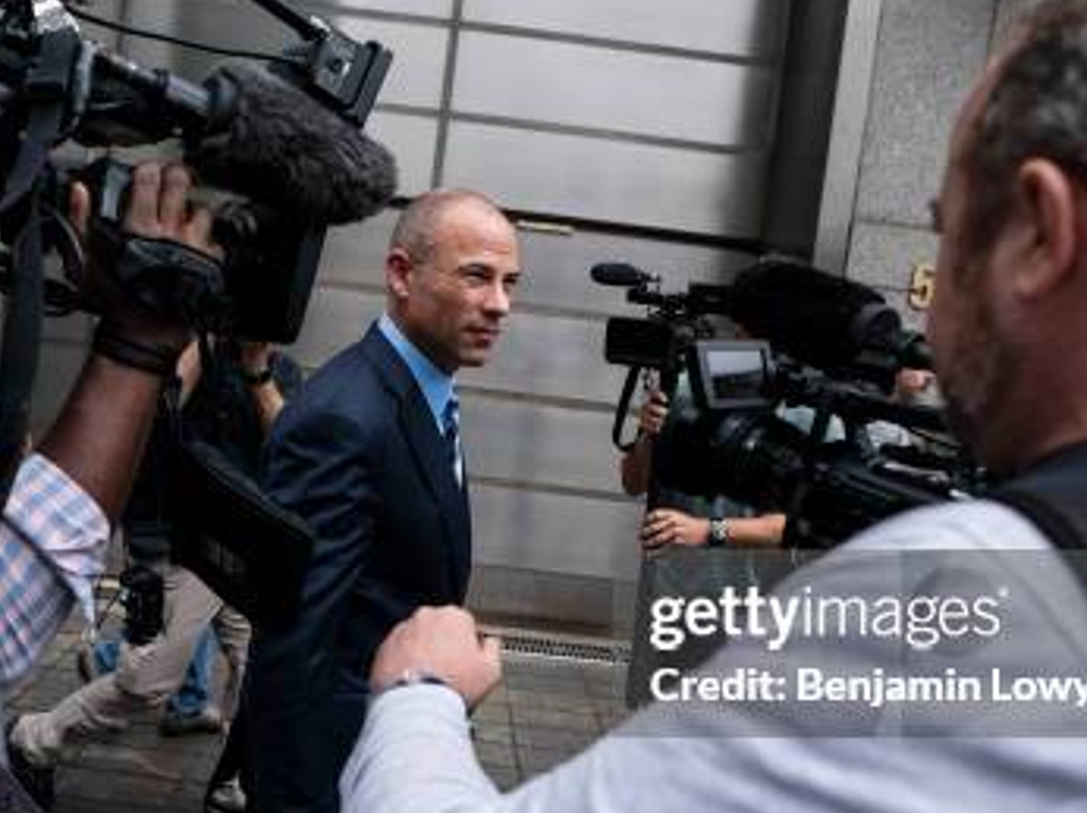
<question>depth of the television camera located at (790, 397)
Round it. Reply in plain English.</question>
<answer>About 6 feet.</answer>
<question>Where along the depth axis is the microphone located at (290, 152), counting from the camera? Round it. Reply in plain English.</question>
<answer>I'd say 4 feet.</answer>
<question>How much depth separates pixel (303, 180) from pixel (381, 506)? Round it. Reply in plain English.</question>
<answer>Just about 2 feet.</answer>
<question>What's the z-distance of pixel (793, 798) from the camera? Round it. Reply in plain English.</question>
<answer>Approximately 3 feet.</answer>
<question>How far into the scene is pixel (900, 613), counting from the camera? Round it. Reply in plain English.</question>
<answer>3 feet.</answer>
